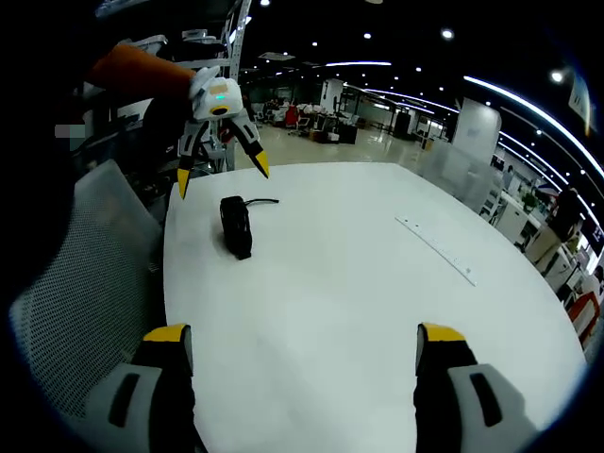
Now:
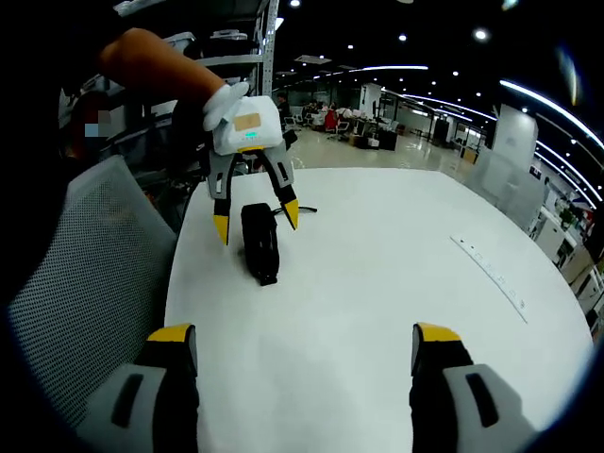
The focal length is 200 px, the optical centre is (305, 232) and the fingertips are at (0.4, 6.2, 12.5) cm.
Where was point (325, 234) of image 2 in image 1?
[290, 223]
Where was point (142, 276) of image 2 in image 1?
[133, 269]
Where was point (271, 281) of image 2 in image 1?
[247, 255]
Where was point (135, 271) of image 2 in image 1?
[126, 265]
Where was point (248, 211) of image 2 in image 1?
[227, 202]
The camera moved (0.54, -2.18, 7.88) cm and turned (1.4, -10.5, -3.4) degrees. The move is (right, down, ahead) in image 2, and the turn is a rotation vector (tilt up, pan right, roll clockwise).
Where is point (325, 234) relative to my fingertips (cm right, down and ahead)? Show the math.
Same point in image 1: (290, 223)
Lens distortion: small
Without the rotation = (290, 223) rotated by (-1.4, 10.5, 3.4) degrees = (327, 228)
Shift in y = 228 - 234 = -6 px, too small to triangulate
Estimated depth ~ 37.1 cm
Right of the camera = (x - centre x) * depth / focal length = (325 - 305) * 37.1 / 200 = 3.7 cm
Down from the camera = (y - centre y) * depth / focal length = (234 - 232) * 37.1 / 200 = 0.4 cm
From the fingertips = (right, down, depth) - fingertips = (3.7, 0.4, 37.1) - (0.4, 6.2, 12.5) = (3.3, -5.8, 24.6) cm
Between the fingers? no
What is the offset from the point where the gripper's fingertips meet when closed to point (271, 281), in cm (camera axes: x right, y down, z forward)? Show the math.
Same point in image 1: (247, 255)
Lens distortion: small
Without the rotation = (247, 255) rotated by (-1.4, 10.5, 3.4) degrees = (284, 257)
Shift in y = 257 - 281 = -24 px
Pixels from centre = 257 - 232 = 25 px
Depth = (focal length * move down - pixels from centre * move ahead) / shift = (200 * (-2.18) - 25 * 7.88) / (-24) = (-436 - 197) / (-24) = -633 / (-24) = 26.4 cm
Right of the camera ~ -4.6 cm
Down from the camera ~ 6.7 cm
From the fingertips = (right, down, depth) - fingertips = (-4.6, 6.7, 26.4) - (0.4, 6.2, 12.5) = (-5.0, 0.5, 13.9) cm
Between the fingers? no
